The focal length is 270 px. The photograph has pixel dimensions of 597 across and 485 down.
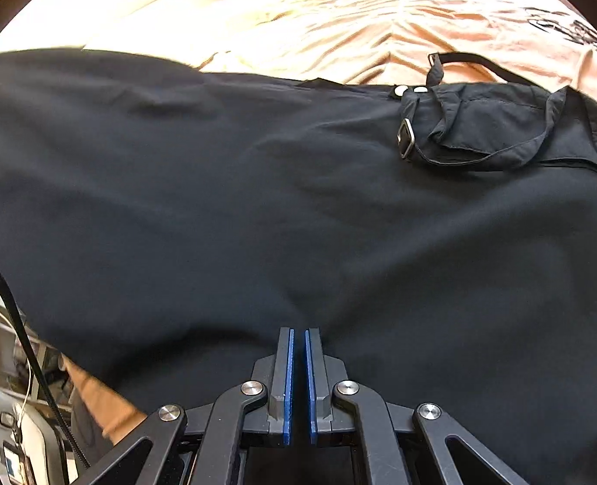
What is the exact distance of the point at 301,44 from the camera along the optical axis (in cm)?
31.9

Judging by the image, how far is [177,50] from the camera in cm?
48.6

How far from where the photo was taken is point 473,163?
0.453ft

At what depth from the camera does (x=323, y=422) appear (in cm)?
6.5

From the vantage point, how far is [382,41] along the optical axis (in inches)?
10.24

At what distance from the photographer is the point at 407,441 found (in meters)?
0.06

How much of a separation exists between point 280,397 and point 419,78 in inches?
10.66

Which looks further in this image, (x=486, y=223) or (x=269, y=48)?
(x=269, y=48)

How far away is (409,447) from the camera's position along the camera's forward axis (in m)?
0.06

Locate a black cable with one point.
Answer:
(18, 324)

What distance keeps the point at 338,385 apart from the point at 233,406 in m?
0.03

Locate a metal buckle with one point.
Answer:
[406,138]

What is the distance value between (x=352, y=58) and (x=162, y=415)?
34.1cm

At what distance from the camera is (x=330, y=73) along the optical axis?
0.842 ft

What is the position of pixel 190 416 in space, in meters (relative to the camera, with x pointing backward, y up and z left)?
(-0.065, -0.050, 0.032)

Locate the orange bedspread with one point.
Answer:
(366, 31)

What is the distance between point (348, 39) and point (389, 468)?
15.65 inches

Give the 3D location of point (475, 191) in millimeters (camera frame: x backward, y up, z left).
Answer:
(-135, 32, -102)

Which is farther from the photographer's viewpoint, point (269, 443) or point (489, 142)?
point (489, 142)

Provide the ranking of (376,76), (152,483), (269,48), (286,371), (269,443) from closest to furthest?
(152,483) → (269,443) → (286,371) → (376,76) → (269,48)

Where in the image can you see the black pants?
[301, 200]
